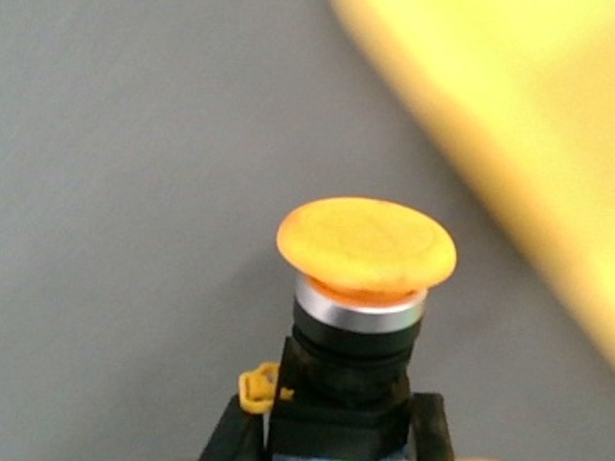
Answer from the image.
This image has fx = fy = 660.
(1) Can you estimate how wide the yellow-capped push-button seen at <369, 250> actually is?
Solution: About 37 mm.
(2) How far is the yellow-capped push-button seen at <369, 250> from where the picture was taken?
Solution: About 136 mm.
